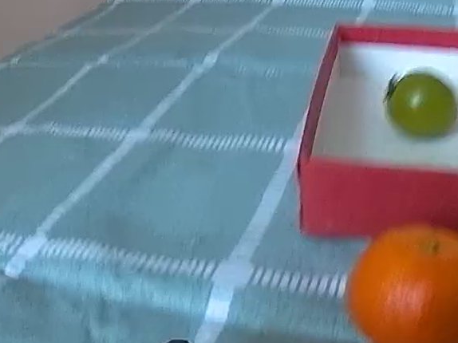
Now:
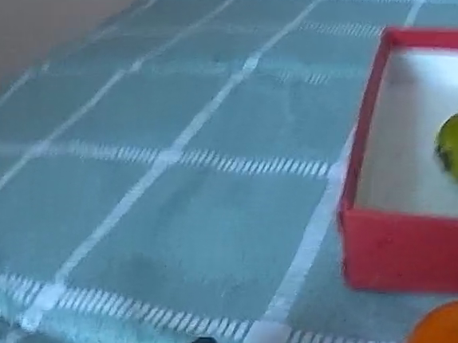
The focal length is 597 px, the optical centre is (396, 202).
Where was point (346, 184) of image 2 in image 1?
[303, 144]
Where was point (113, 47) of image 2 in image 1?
[79, 45]
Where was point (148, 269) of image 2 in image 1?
[123, 223]
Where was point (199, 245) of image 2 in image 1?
[169, 204]
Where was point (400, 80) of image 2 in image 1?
[349, 72]
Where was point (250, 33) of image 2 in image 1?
[208, 33]
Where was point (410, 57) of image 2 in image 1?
[358, 51]
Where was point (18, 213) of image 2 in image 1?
out of view
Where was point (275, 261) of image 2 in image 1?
[238, 216]
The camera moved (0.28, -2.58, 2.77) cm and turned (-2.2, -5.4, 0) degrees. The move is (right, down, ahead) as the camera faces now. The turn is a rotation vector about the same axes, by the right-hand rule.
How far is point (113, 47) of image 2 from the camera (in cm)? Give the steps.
Match in image 1: (79, 45)
Lens distortion: too large to triangulate
Depth ≈ 43.4 cm
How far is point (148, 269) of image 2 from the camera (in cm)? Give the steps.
Match in image 1: (123, 223)
Lens distortion: too large to triangulate
Depth ≈ 21.3 cm
